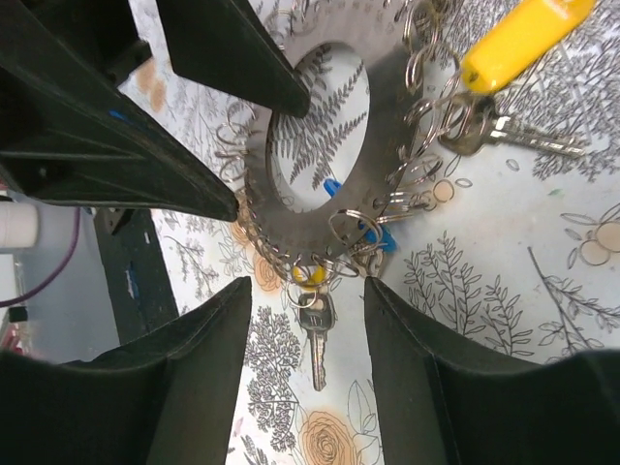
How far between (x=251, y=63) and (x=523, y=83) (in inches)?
4.41

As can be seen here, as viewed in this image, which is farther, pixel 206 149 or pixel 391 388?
pixel 206 149

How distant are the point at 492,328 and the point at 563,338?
2.4 centimetres

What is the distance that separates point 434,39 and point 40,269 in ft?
2.30

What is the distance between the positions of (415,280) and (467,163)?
0.180 feet

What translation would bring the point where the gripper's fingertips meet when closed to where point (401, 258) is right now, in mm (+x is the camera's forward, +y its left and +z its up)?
(26, -43, 9)

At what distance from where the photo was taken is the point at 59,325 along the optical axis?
547mm

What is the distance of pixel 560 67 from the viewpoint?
135mm

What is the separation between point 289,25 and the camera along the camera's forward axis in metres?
0.23

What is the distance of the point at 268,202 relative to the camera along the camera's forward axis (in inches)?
8.81

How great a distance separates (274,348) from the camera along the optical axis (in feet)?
0.76

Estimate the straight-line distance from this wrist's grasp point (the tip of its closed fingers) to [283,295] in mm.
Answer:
82

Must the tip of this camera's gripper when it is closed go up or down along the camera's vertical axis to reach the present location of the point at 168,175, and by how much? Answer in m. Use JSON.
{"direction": "up", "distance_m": 0.040}

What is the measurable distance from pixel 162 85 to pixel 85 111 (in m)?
0.26

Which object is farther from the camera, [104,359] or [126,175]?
[126,175]

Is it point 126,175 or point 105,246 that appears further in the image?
point 105,246

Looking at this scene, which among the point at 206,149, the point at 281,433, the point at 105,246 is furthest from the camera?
the point at 105,246

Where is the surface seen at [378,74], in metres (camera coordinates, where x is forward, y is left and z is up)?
(0.157, -0.028, 0.067)

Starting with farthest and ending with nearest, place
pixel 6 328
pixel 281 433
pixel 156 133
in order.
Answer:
1. pixel 6 328
2. pixel 281 433
3. pixel 156 133

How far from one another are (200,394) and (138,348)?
0.053 ft

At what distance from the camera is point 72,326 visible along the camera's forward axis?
1.655ft

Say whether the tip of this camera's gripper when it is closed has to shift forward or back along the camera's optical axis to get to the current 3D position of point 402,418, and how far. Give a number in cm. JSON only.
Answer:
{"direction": "back", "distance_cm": 6.3}

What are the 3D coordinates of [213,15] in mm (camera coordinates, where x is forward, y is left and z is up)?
(159, 41, 93)

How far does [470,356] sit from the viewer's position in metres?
0.07

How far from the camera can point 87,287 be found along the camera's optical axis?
46.5 cm

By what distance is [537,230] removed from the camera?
5.44 inches

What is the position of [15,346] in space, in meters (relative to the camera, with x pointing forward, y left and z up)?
(0.725, 0.567, -0.211)
